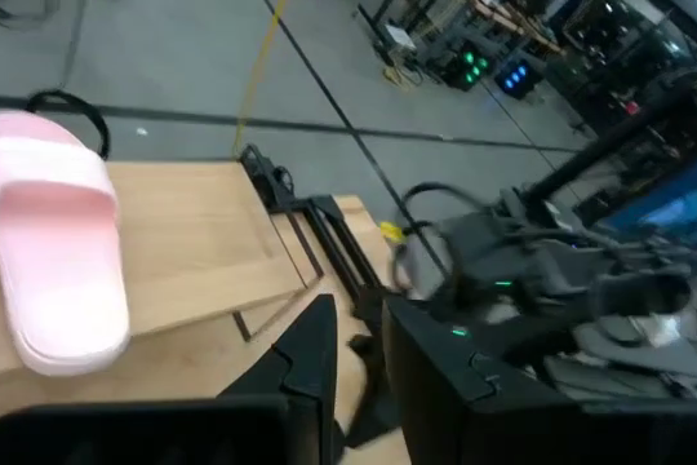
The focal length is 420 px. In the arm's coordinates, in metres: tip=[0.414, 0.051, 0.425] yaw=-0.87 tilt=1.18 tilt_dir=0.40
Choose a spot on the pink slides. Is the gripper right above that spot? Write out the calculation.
Pink slides: at (47, 233)
Where the gripper would land: below the picture
Gap right in the picture: about -0.101 m
Gap up in the picture: about 0.165 m
Picture right, in the arm's axes = (cos(yaw), sin(yaw)) = (cos(-0.87), sin(-0.87)) = (0.645, -0.764)
Picture up, in the arm's axes = (-sin(yaw), cos(yaw)) = (0.764, 0.645)
Move = gap right * picture right + gap up * picture up = -0.101 * (0.645, -0.764) + 0.165 * (0.764, 0.645) = (0.061, 0.184) m
Target = tip + move = (0.414, 0.051) + (0.061, 0.184) = (0.475, 0.235) m
Length of the move = sqrt(0.061^2 + 0.184^2) = 0.194 m
Lined up (within 0.02 m)? 0.194 >= 0.02, so no
